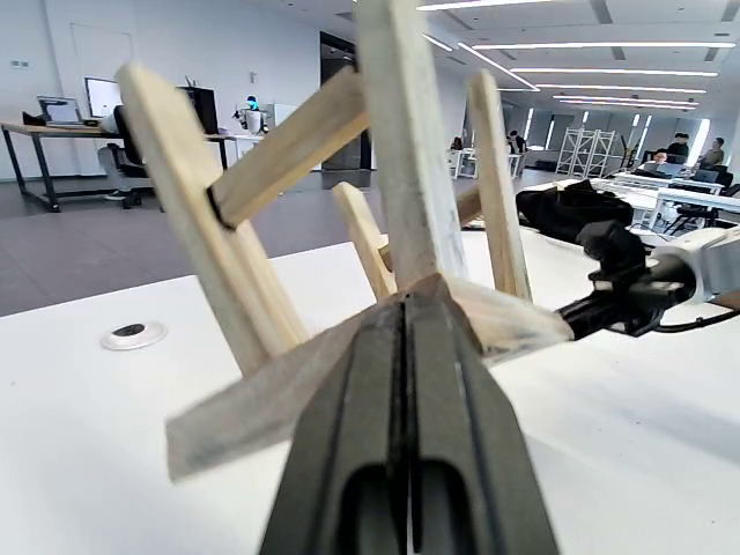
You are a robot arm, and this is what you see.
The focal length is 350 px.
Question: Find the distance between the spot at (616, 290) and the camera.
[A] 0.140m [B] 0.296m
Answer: [B]

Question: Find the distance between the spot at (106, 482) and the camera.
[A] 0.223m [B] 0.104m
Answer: [A]

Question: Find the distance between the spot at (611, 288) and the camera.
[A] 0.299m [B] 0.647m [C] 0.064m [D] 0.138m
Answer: [A]

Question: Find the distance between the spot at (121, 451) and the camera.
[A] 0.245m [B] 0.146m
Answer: [A]

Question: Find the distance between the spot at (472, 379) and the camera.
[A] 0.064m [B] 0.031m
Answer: [A]

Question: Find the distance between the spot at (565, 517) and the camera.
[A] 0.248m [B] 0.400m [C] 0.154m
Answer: [A]

